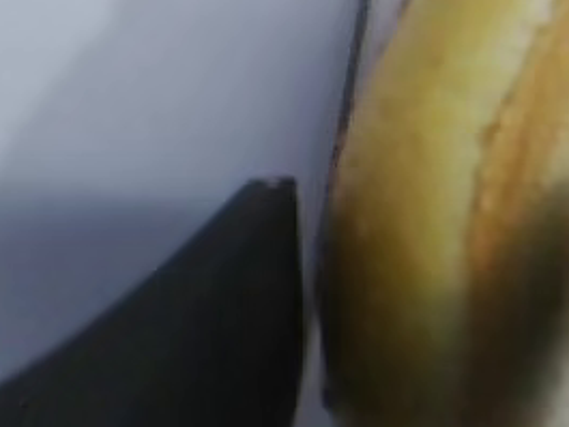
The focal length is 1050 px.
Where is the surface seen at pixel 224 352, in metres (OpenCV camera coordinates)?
(-0.005, 0.011, 0.090)

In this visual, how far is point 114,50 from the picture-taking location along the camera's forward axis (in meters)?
0.18

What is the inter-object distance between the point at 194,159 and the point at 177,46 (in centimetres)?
2.0

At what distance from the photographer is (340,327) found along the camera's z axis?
11.6 cm

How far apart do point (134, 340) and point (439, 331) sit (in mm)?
34

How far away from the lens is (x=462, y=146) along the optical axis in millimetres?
103

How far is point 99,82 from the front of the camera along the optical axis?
0.18 m

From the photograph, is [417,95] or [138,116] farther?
[138,116]

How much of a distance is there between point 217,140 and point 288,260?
7.4 centimetres

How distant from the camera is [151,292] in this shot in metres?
0.10

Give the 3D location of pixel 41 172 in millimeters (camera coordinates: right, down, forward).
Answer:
(-40, -7, 185)

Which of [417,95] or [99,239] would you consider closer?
[417,95]

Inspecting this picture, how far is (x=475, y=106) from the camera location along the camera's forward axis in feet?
0.34

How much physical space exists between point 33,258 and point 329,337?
0.275 ft

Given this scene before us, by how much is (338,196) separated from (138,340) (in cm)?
3.7

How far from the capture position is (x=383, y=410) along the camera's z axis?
0.11 metres

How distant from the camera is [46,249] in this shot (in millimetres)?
188

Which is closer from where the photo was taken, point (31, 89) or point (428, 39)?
point (428, 39)

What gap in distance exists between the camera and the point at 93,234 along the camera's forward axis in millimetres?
187

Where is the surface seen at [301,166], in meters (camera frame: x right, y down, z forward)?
(0.003, -0.008, 0.185)

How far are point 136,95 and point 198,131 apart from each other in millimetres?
12
